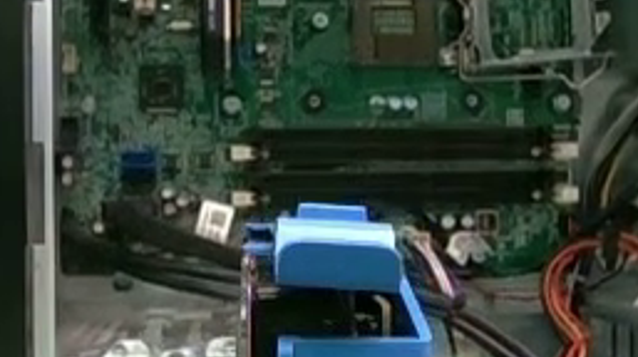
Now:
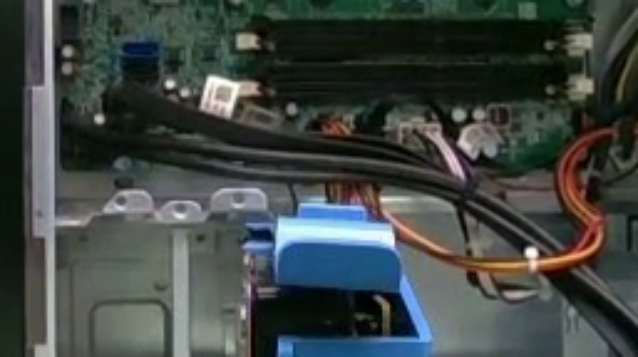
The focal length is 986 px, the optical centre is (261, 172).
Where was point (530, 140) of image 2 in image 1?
[517, 243]
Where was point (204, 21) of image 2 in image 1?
[200, 128]
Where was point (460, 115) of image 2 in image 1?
[449, 221]
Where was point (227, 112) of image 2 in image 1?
[222, 237]
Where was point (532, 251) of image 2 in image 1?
out of view
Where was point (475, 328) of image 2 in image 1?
out of view
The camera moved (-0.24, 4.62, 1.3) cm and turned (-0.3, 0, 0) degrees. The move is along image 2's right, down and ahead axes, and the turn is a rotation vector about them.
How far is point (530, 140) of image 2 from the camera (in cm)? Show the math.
Same point in image 1: (517, 243)
Lens distortion: small
Corrected for the turn = (517, 243) rotated by (0.3, 0, 0) degrees = (517, 238)
Shift in y = 238 − 140 = 98 px
Pixels from centre = 238 − 172 = 66 px
Depth = (focal length × move down − pixels from centre × move ahead) / shift = (986 × 4.62 − 66 × 1.3) / 98 = (4555.32 − 85.8) / 98 = 4469.52 / 98 = 45.6 cm
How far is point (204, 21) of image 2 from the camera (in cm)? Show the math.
Same point in image 1: (200, 128)
Lens distortion: small
Corrected for the turn = (200, 128) rotated by (0.3, 0, 0) degrees = (200, 123)
Shift in y = 123 − 21 = 102 px
Pixels from centre = 123 − 172 = -49 px
Depth = (focal length × move down − pixels from centre × move ahead) / shift = (986 × 4.62 − (-49) × 1.3) / 102 = (4555.32 − (-63.7)) / 102 = 4619.02 / 102 = 45.3 cm
